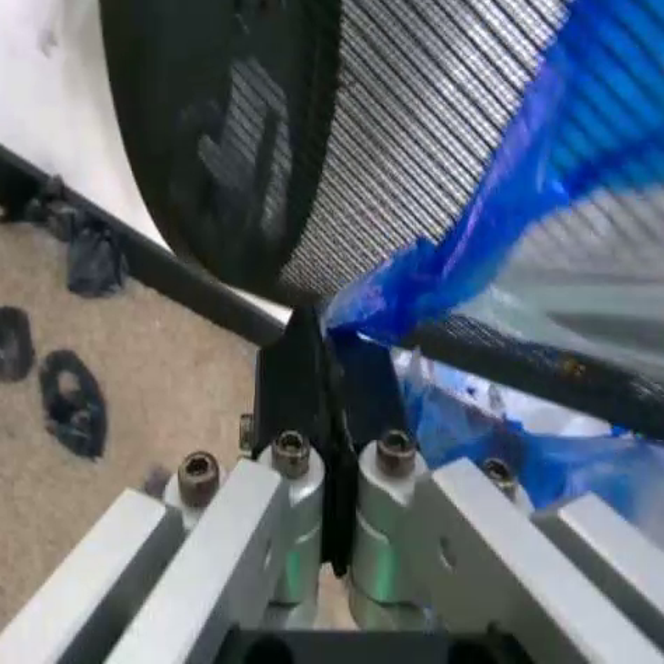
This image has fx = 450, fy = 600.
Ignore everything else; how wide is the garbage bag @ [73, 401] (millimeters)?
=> around 57 mm
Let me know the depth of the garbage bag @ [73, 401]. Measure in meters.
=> around 0.432 m
